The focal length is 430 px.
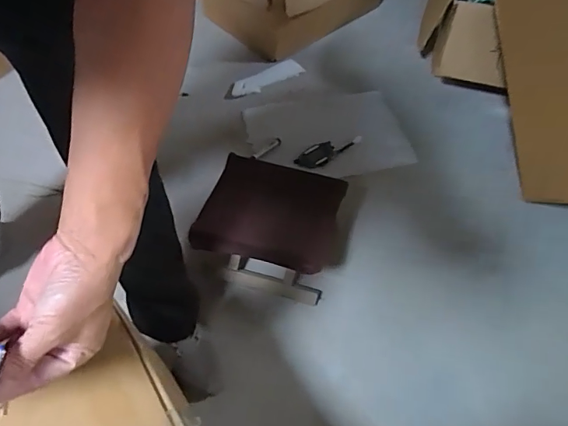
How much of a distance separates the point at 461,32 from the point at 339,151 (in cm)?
57.9

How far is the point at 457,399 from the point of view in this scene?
916mm

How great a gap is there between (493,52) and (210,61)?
922mm

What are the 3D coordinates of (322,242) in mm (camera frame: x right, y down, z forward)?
(77, 59, 870)

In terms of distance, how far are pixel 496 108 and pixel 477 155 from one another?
0.677 ft

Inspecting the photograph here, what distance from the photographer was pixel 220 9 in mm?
1469

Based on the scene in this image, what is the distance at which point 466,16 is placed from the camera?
1350 mm

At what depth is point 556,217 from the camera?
114.3 cm

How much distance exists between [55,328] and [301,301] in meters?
0.72

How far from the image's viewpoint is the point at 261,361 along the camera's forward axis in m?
0.93

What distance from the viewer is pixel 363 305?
3.306ft

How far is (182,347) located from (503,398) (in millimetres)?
682

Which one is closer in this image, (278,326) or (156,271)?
(156,271)

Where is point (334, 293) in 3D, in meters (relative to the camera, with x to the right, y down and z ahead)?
(0.118, 0.189, 1.019)

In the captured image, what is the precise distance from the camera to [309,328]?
38.24 inches

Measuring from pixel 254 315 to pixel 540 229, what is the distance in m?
0.78

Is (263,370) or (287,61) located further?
(287,61)

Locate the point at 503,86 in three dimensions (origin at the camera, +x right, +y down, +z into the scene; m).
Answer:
(0.710, -0.408, 1.393)

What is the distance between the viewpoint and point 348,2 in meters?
1.51

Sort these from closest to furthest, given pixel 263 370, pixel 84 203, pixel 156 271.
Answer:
pixel 84 203
pixel 156 271
pixel 263 370

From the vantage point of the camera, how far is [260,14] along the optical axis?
1.45 metres

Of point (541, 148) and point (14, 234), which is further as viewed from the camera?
point (541, 148)

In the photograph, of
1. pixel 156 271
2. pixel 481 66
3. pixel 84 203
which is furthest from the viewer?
pixel 481 66
